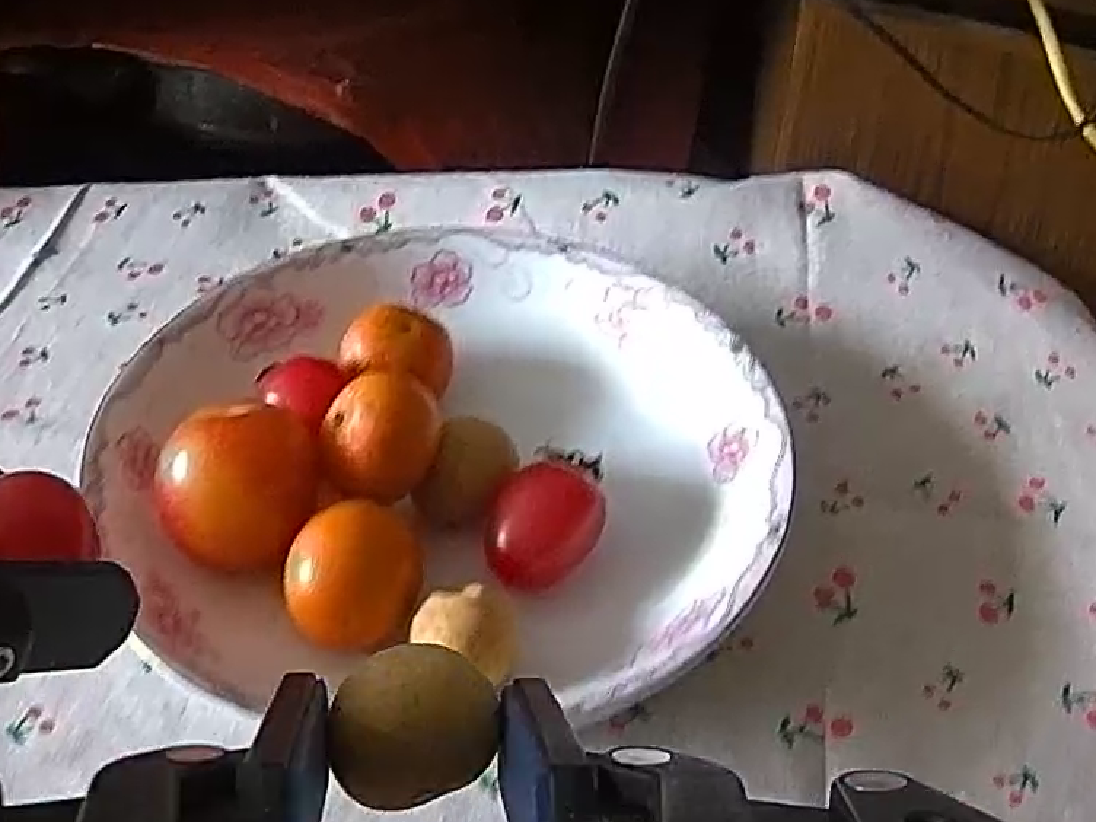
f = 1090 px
From this photo, how wide is the round red tomato at [548, 515]?
about 2.8cm

Depth of the round red tomato at [548, 515] from the viewer?
about 25.6cm

How far do you reckon the plate at [573, 350] is from the round red tomato at [548, 515]?
about 7.8cm

